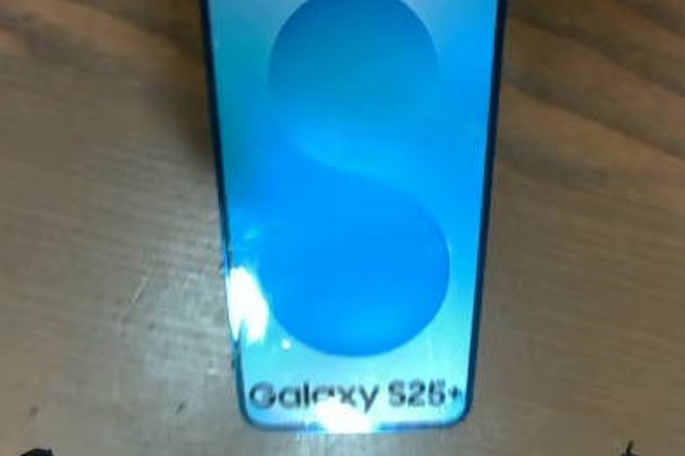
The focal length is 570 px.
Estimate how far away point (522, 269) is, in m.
0.177
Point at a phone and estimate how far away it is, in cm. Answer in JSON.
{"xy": [356, 52], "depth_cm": 14.3}
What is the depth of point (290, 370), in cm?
17.8
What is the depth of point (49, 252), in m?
0.170
